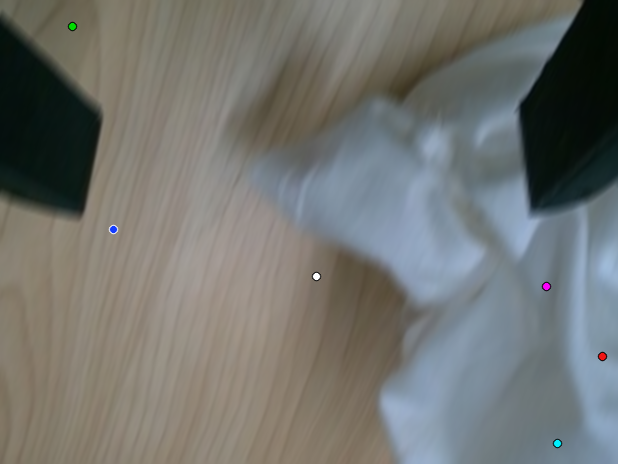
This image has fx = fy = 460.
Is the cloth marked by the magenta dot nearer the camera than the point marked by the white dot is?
Yes.

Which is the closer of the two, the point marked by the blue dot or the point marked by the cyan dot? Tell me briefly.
The nearer one is the point marked by the cyan dot.

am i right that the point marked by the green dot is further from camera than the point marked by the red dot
Yes.

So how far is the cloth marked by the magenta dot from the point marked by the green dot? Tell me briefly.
About 148 mm apart.

